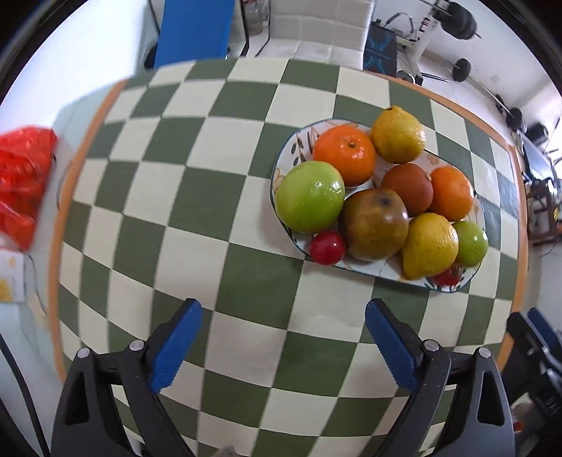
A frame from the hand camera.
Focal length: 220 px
1. Which of the spot at <173, 70> or the spot at <282, 307> is the shorter distance from the camera? Use a full sentence.
Between the spot at <173, 70> and the spot at <282, 307>, the one more in the foreground is the spot at <282, 307>.
2. Need depth of the spot at <321, 417> from the camera. (Unit: centimeters) Use a full sentence.
In this image, the depth of the spot at <321, 417> is roughly 19.4 cm.
3. Say the depth of the spot at <281, 286>. (Unit: centimeters) Use a full sentence.
The spot at <281, 286> has a depth from the camera of 21.5 cm.
4. What's the distance between the spot at <282, 307> and the spot at <173, 70>? (Unit: centimeters) Use a full sentence.
The distance separating the spot at <282, 307> and the spot at <173, 70> is roughly 41.6 cm.
5. Guess how far the spot at <332, 258> is from the lens. (Unit: centimeters) Use a full sentence.
The z-distance from the camera to the spot at <332, 258> is 17.1 cm.
